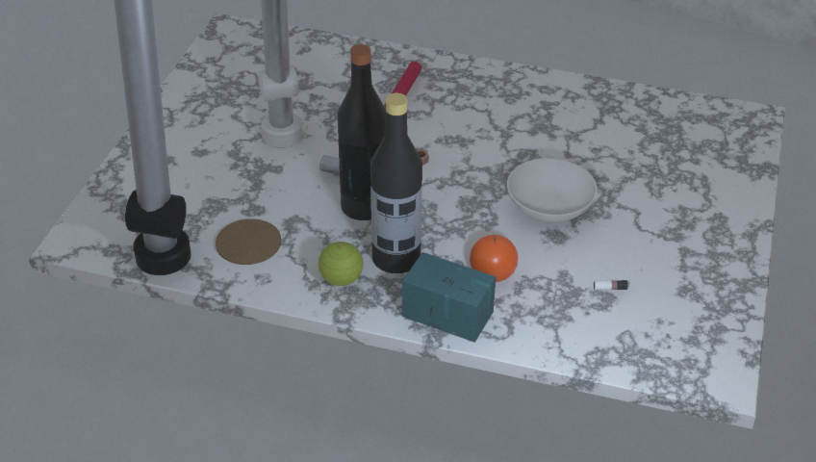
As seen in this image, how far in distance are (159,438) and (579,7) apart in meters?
2.217

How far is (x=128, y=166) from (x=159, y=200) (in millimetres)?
295

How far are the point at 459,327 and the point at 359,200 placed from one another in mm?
298

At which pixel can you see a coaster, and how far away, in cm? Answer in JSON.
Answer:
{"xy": [248, 242], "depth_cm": 191.0}

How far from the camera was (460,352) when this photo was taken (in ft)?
5.732

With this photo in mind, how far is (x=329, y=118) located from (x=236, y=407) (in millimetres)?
982

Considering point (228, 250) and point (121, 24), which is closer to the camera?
point (121, 24)

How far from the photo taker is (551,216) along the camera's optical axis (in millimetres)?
1903

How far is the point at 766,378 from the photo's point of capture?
2.952 metres

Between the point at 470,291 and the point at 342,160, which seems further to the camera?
the point at 342,160

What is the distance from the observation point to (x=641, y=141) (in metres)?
2.116

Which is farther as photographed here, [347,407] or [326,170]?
[347,407]

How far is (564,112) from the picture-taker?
217.7 centimetres

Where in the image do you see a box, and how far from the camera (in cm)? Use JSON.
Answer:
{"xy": [448, 296], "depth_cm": 172.3}

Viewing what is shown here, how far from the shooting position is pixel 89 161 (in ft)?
11.673

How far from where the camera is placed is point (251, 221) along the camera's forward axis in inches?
76.59

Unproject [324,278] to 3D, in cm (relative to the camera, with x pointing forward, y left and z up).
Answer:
(182.3, 12.5, -7.2)

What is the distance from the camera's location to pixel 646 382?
170.5 cm

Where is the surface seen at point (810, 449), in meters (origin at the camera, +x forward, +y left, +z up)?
(2.793, -0.927, -0.504)
